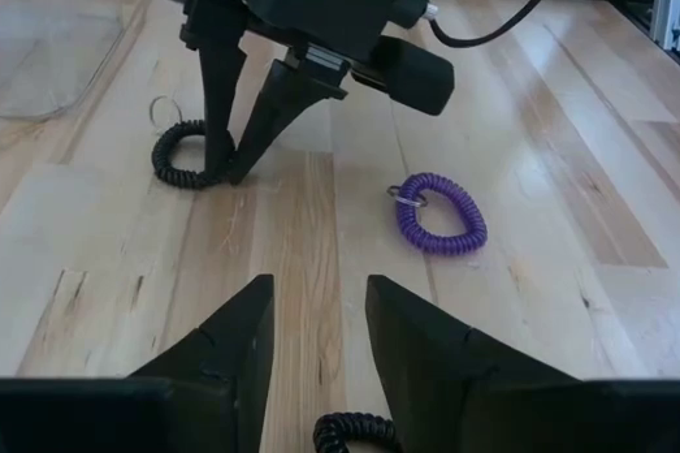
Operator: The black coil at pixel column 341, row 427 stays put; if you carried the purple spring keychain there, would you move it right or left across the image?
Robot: left
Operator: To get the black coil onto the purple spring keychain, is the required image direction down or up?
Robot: up
